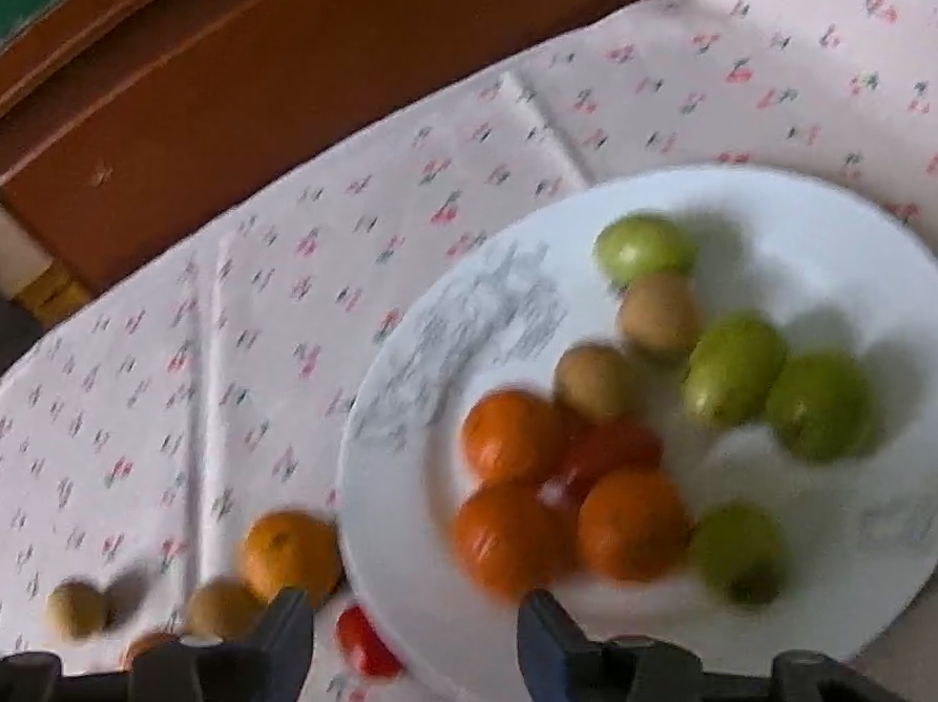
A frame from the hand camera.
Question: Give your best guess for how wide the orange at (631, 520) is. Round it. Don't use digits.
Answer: three centimetres

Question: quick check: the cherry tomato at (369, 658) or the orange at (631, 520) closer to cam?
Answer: the orange

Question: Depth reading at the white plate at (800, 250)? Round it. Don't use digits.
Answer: twenty-three centimetres

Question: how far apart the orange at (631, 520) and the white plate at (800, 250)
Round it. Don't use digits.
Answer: twelve centimetres

